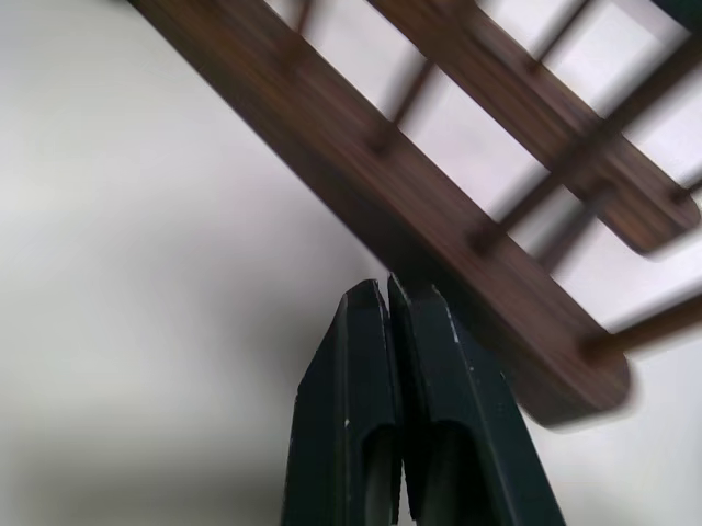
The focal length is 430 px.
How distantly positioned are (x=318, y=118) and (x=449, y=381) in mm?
86

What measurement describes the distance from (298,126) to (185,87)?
1.80 inches

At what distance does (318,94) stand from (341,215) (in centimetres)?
3.6

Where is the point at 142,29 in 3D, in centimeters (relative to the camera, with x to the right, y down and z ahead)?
(-6.9, -8.0, 14.7)

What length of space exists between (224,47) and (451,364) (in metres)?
0.120

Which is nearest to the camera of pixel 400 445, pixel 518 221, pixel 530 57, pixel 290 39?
pixel 400 445

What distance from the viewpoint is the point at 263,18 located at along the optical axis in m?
0.141

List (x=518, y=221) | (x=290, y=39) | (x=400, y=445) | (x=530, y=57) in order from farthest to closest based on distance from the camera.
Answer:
1. (x=530, y=57)
2. (x=290, y=39)
3. (x=518, y=221)
4. (x=400, y=445)

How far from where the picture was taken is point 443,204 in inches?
4.49

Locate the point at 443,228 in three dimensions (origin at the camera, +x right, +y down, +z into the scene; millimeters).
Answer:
(25, -8, 110)

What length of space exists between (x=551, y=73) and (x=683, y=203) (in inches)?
3.11

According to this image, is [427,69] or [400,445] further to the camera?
[427,69]

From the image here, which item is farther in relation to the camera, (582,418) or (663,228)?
(663,228)

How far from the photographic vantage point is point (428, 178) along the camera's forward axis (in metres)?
0.117

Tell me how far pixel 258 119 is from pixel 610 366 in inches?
4.59

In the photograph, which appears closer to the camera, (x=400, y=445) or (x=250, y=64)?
(x=400, y=445)

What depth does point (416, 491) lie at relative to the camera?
2.61 inches

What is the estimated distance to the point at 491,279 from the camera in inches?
4.13

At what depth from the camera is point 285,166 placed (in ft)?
0.447

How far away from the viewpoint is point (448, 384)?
62mm

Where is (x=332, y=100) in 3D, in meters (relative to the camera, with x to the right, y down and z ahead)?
(-0.003, -0.048, 0.127)

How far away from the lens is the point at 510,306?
0.102m

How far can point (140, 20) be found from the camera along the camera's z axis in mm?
149
